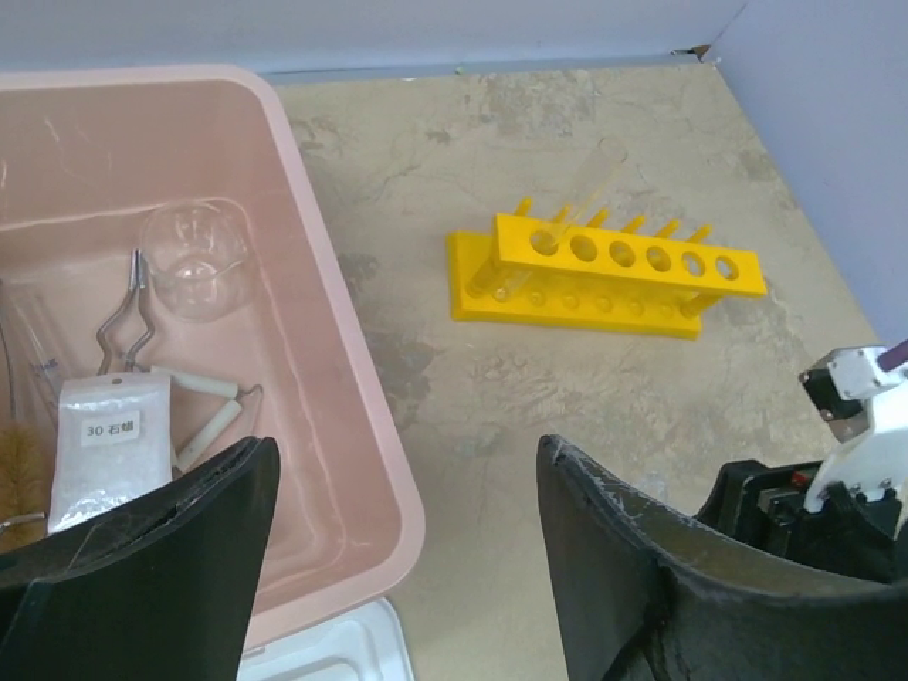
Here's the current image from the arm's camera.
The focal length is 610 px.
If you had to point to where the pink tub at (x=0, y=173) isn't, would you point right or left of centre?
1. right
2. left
1

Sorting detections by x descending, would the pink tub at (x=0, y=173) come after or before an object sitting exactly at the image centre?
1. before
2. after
2

